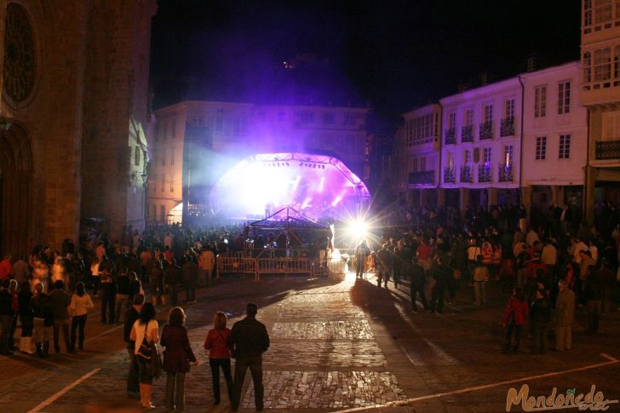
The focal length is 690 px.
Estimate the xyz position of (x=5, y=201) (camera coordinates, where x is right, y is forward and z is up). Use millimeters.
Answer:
(-10348, 23391, 174)

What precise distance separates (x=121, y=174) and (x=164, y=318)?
15.9 m

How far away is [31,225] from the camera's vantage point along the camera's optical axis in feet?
79.6

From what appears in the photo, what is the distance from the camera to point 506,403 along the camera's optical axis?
1024 cm

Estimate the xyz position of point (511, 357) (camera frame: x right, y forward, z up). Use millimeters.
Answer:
(3937, 13453, -2947)

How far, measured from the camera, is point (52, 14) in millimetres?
24969

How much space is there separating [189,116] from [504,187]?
3106cm

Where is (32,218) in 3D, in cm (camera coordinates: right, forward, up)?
(-981, 2434, -42)

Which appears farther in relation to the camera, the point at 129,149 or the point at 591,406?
the point at 129,149

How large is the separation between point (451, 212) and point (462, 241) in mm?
12516

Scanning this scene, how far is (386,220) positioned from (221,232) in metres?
14.0

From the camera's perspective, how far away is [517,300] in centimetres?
1352

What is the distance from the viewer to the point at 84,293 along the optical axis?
13.2 m

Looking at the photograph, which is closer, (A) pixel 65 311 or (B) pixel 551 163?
(A) pixel 65 311

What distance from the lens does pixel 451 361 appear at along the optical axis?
13.0 metres

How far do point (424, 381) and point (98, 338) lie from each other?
7261 millimetres

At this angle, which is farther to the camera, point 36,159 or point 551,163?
point 551,163

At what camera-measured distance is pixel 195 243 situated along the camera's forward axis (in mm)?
27766

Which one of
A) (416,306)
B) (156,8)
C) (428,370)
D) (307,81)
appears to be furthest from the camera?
(307,81)

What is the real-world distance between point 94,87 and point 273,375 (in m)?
23.9

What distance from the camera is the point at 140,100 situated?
121ft

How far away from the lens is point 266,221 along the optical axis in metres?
34.7

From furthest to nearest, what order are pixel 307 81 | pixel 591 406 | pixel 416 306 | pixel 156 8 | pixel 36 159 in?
pixel 307 81, pixel 156 8, pixel 36 159, pixel 416 306, pixel 591 406
